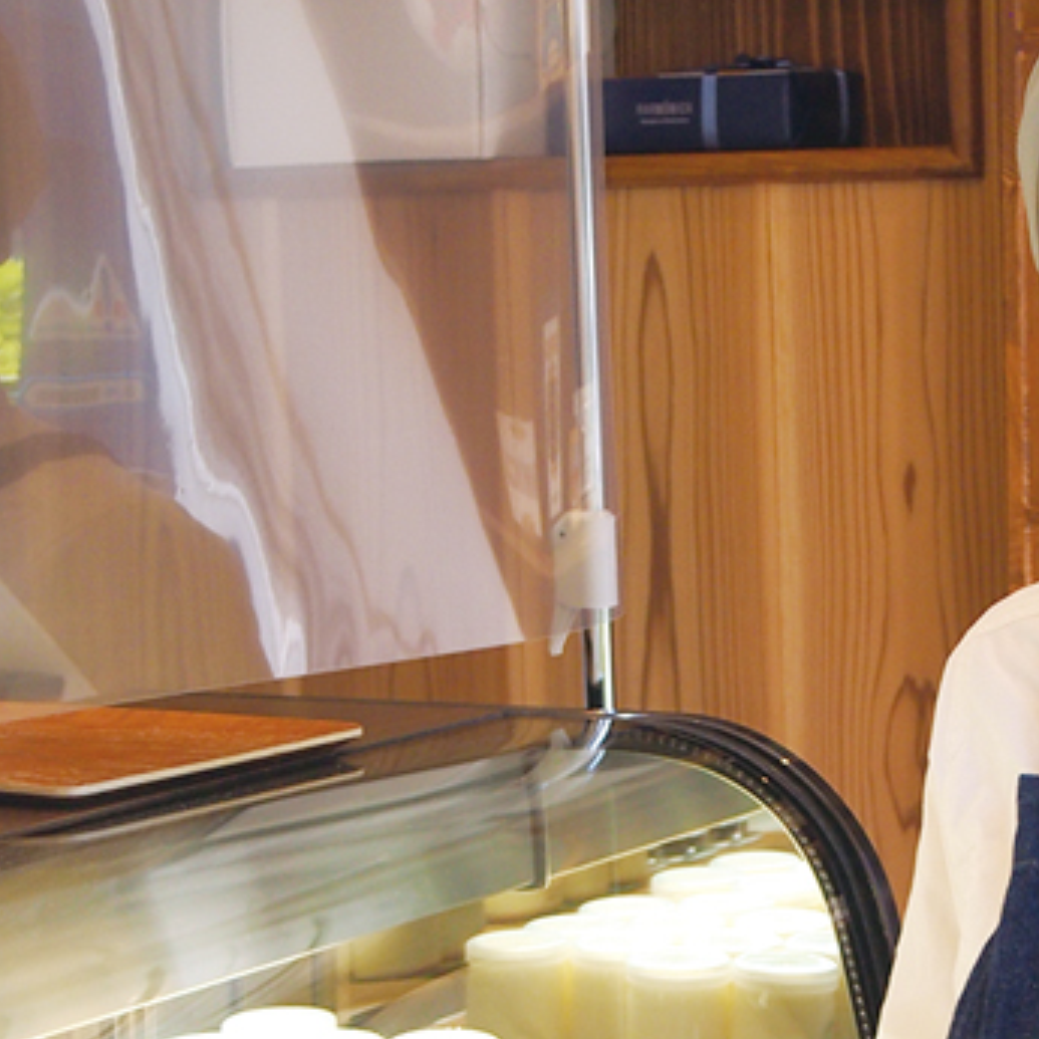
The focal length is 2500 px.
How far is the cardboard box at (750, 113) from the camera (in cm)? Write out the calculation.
Endpoints: (603, 108), (864, 102)
Actual span ≈ 32.3 cm
Span in the image = √((864 − 603)² + (108 − 102)²) = 261 px
Depth = focal length × actual span ÷ span in the image = 2500 × 32.3 ÷ 261 = 309.4 cm
